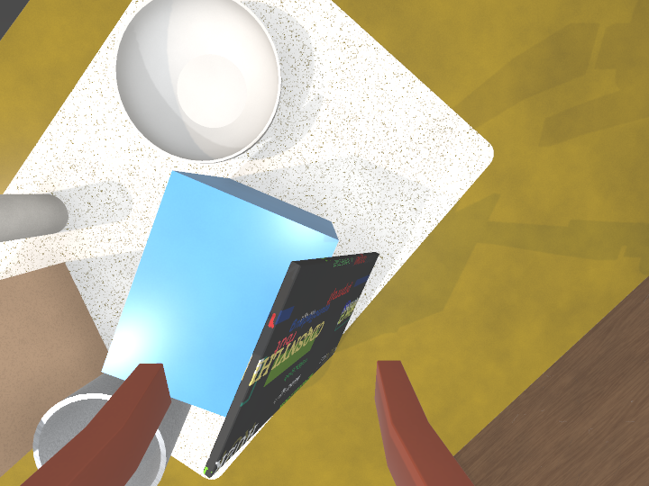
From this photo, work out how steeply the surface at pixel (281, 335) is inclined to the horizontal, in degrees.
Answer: 68
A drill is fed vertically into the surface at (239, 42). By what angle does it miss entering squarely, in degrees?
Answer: 31
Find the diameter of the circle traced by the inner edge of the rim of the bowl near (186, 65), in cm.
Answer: 11.0
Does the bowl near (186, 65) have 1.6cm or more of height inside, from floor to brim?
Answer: Yep
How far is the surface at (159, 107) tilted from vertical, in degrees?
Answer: 58
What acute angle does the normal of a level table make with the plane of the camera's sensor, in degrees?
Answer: 81
